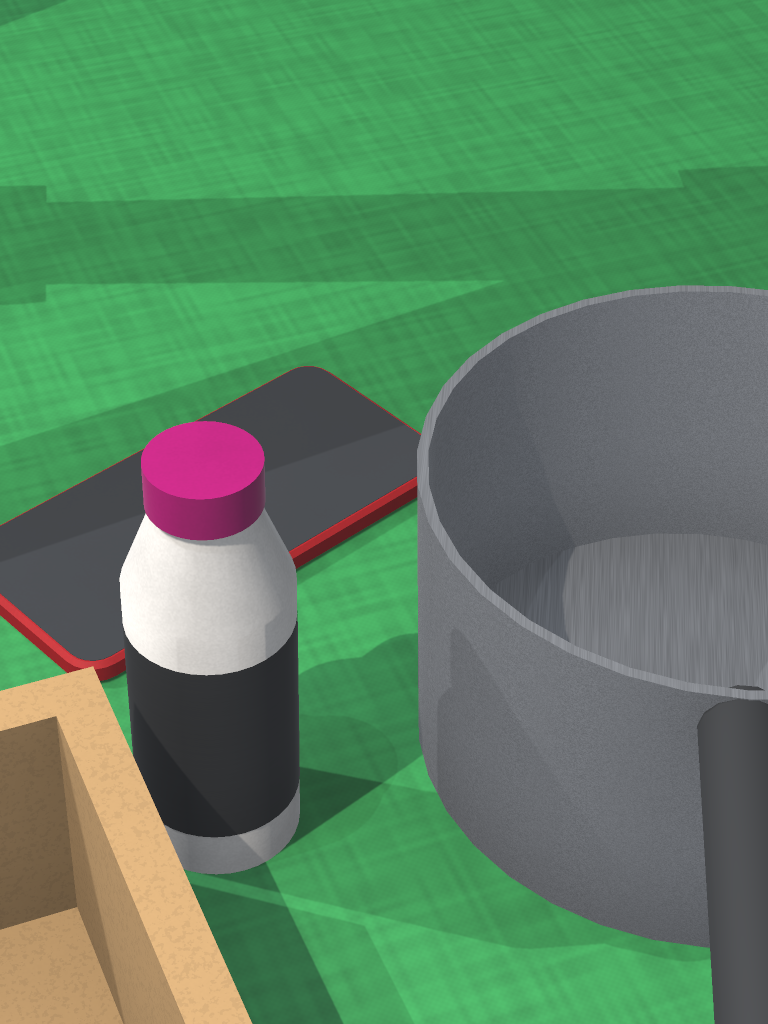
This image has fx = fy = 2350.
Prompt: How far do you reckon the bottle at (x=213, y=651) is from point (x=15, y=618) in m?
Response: about 0.138 m

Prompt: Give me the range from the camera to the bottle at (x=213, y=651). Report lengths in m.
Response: about 0.582 m

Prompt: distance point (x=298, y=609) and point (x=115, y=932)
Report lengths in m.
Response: about 0.168 m

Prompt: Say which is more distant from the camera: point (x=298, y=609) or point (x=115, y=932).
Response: point (x=298, y=609)

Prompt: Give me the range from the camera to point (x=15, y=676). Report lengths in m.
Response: about 0.693 m

